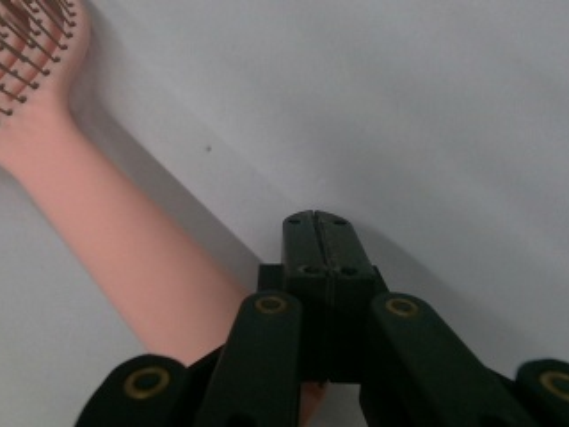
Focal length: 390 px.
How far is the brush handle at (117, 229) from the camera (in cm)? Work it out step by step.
Actual size ≈ 2.4 cm
Endpoints: (82, 262), (150, 199)
Size in pixels = √((150 - 82)² + (262 - 199)²) = 93 px
Depth = focal length × actual size / size in pixels = 390 × 2.4 / 93 = 10.1 cm
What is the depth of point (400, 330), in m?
0.061
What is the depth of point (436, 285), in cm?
10.7
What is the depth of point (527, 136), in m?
0.112
